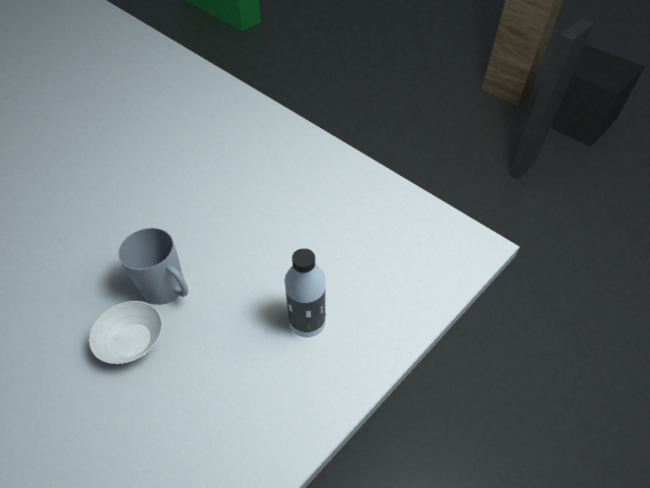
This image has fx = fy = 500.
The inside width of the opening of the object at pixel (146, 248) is 76mm.
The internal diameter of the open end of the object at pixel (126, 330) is 99mm.
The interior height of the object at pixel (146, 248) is 94mm.
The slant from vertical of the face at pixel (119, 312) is 39 degrees.
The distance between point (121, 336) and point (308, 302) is 294mm.
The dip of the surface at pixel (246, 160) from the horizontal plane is 0 degrees.
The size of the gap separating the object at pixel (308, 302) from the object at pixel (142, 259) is 151mm.
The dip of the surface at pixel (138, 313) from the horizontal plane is 48 degrees.
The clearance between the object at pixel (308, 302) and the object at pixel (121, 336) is 182mm.
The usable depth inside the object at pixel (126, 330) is 27mm.
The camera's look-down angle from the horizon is 50 degrees.
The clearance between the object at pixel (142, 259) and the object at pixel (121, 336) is 14mm.
